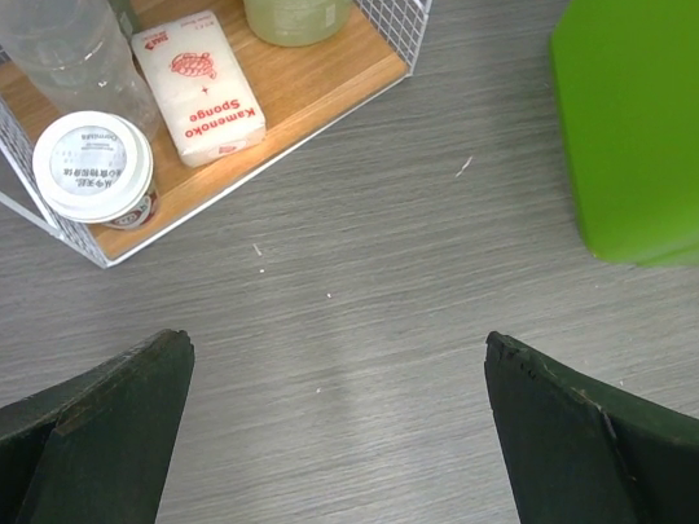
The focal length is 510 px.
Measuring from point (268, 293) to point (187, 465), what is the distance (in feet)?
0.454

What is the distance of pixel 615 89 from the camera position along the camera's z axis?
14.01 inches

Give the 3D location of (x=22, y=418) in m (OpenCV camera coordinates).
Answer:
(-0.054, 0.026, 0.082)

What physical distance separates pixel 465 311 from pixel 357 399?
0.358ft

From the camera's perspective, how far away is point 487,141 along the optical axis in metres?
0.441

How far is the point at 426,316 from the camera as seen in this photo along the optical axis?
0.399 metres

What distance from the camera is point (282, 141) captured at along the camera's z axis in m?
0.415

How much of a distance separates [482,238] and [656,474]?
36.0 centimetres

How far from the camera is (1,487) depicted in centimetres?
6.6

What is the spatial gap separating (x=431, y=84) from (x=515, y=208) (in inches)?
5.20

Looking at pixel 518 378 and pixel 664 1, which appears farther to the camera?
pixel 664 1

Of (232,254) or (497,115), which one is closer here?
(232,254)

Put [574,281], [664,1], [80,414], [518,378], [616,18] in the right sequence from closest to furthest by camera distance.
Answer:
[80,414], [518,378], [664,1], [616,18], [574,281]

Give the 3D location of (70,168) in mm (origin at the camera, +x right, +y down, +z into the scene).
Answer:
(-179, -60, 325)

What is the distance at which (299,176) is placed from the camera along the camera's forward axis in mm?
421

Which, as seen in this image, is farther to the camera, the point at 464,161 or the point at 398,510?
the point at 464,161

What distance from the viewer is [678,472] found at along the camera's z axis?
0.063m

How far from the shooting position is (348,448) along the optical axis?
1.214 feet

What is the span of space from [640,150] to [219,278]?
0.312m

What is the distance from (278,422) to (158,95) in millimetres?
261

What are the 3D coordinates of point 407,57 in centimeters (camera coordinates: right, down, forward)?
(4.9, -17.2, 43.4)

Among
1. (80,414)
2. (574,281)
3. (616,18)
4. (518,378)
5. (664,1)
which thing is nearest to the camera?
(80,414)

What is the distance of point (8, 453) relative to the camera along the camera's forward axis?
67 mm
